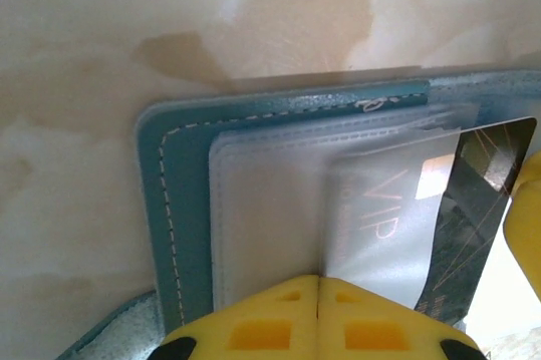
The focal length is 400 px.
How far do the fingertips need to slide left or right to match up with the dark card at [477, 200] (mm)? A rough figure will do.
right 40 mm
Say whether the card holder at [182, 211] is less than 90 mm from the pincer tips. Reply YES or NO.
YES
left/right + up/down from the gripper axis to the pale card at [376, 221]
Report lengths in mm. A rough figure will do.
right 13 mm; up 19 mm
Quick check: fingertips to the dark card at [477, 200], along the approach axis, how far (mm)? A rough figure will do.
roughly 16 mm
